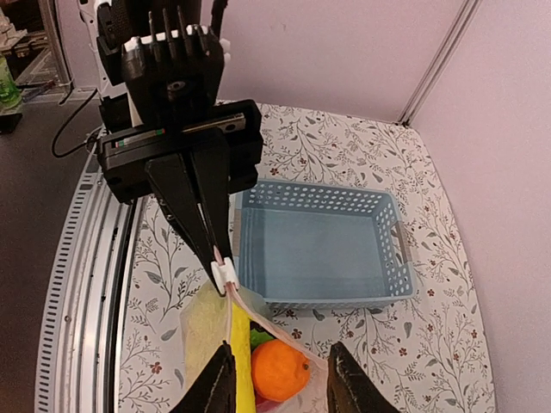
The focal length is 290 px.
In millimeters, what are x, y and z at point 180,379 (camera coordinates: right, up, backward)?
(-143, -261, -366)

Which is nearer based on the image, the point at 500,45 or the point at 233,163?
the point at 233,163

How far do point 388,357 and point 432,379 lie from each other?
109 millimetres

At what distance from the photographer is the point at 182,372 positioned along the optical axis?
1.227 feet

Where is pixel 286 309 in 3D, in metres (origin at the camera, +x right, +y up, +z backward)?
(0.016, -0.171, -0.459)

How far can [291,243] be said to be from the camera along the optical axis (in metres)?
0.526

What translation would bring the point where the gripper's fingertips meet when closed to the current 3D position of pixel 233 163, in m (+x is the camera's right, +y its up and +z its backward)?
(-0.030, 0.080, -0.101)

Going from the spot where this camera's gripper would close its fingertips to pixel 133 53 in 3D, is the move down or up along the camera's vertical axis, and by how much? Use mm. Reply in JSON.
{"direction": "up", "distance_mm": 100}

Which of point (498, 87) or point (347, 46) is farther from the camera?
point (347, 46)

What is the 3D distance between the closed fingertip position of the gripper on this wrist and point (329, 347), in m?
0.396

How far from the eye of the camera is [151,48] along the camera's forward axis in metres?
0.079

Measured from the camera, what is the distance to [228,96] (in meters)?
0.777

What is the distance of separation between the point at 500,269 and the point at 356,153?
0.439 metres

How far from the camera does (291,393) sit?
27.9cm

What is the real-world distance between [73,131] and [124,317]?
1.559 ft

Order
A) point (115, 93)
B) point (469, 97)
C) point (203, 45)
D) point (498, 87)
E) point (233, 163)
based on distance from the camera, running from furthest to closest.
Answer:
1. point (469, 97)
2. point (498, 87)
3. point (115, 93)
4. point (233, 163)
5. point (203, 45)

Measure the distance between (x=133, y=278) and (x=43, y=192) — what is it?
0.294m

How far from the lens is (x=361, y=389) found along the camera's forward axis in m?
0.062

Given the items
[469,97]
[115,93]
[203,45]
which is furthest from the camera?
[469,97]

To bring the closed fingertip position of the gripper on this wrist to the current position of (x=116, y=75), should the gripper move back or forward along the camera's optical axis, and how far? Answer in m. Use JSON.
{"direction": "forward", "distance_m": 0.121}

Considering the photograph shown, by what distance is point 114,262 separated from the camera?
443mm

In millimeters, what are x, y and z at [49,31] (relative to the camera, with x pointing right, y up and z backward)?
(-566, 431, -488)

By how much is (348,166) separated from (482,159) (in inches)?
12.97

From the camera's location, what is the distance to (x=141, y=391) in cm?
34.3

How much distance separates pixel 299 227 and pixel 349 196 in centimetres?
11.1

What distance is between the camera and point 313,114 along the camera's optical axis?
29.71 inches

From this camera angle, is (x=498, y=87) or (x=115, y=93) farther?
(x=498, y=87)
